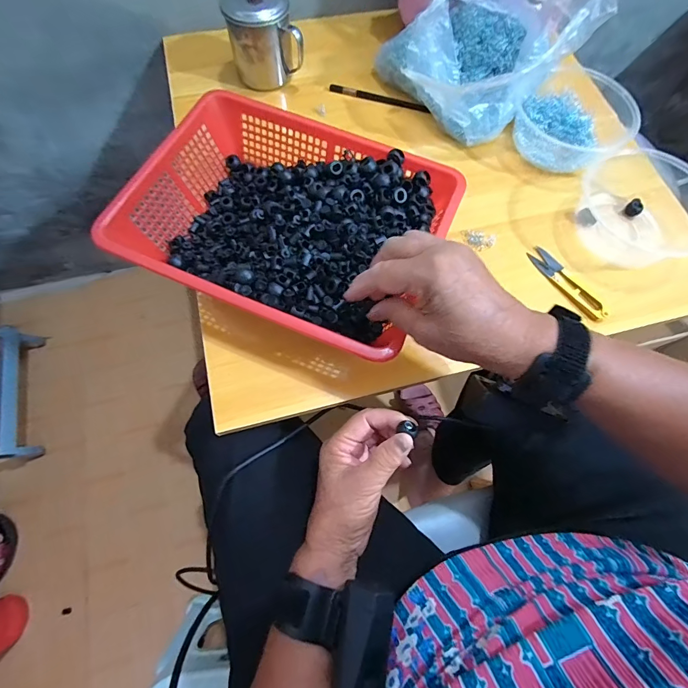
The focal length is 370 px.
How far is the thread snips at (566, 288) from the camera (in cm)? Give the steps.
Opposite edges: (533, 249), (604, 317)
Actual span: about 11.1 cm
Apparent span = sqrt((604 - 533)^2 + (317 - 249)^2) = 98 px
Distance from the camera = focal length * actual span / apparent span = 370 * 11.1 / 98 = 41.9 cm
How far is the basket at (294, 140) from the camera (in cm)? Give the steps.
Opposite edges: (98, 215), (405, 339)
Actual span: about 34.7 cm
Apparent span = sqrt((405 - 98)^2 + (339 - 215)^2) = 331 px
Distance from the camera = focal length * actual span / apparent span = 370 * 34.7 / 331 = 38.8 cm
